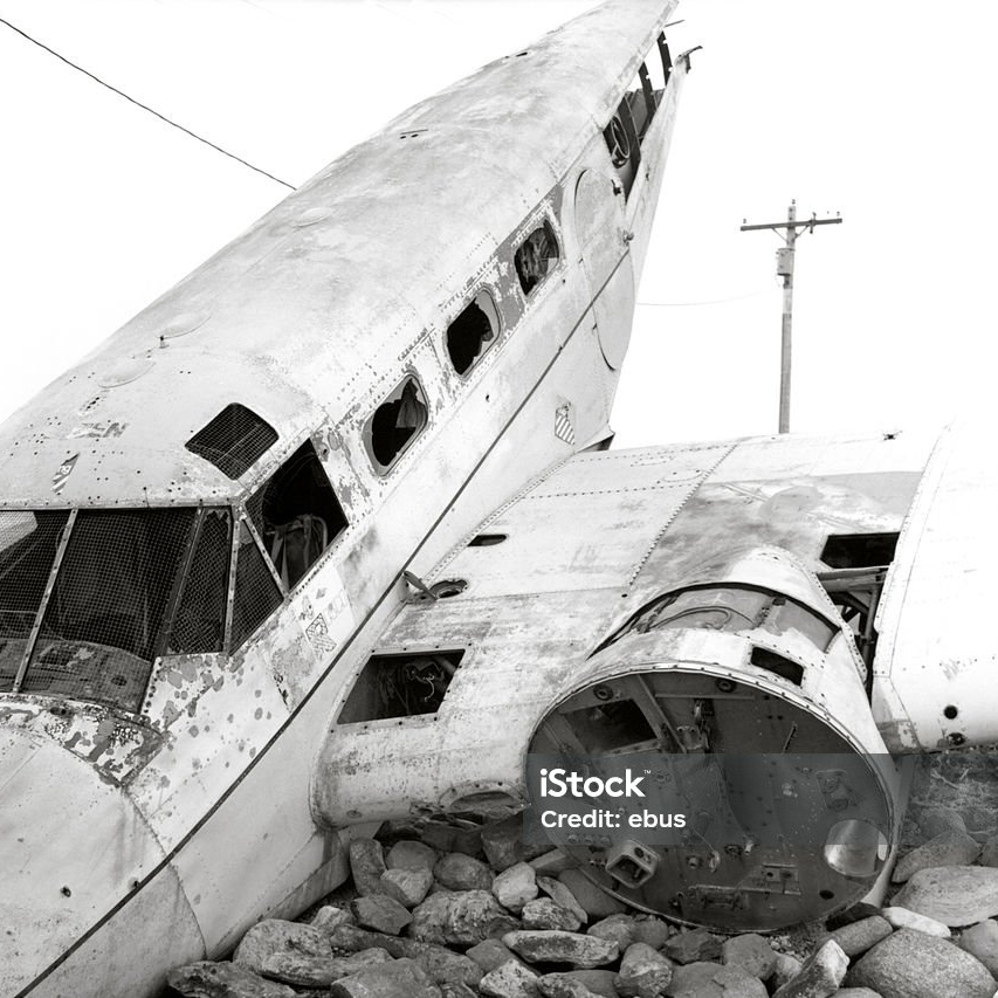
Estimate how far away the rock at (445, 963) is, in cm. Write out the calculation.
Endpoints: (408, 956), (479, 982)
True size ≈ 35.2 cm
Size in the image = √((479 - 408)² + (982 - 956)²) = 76 px
Focal length ≈ 1520 px
Depth = focal length · true size / size in the image = 1520 · 35.2 / 76 = 704.0 cm
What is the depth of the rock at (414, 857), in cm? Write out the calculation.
Endpoints: (385, 854), (437, 857)
True size ≈ 27.2 cm
Size in the image = √((437 - 385)² + (857 - 854)²) = 52 px
Depth = focal length · true size / size in the image = 1520 · 27.2 / 52 = 795.1 cm
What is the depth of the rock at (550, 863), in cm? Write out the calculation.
Endpoints: (535, 873), (567, 855)
True size ≈ 18.6 cm
Size in the image = √((567 - 535)² + (873 - 855)²) = 37 px
Depth = focal length · true size / size in the image = 1520 · 18.6 / 37 = 764.1 cm
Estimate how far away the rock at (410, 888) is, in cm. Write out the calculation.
Endpoints: (380, 882), (433, 882)
True size ≈ 27.1 cm
Size in the image = 433 - 380 = 53 px
Depth = focal length · true size / size in the image = 1520 · 27.1 / 53 = 777.2 cm
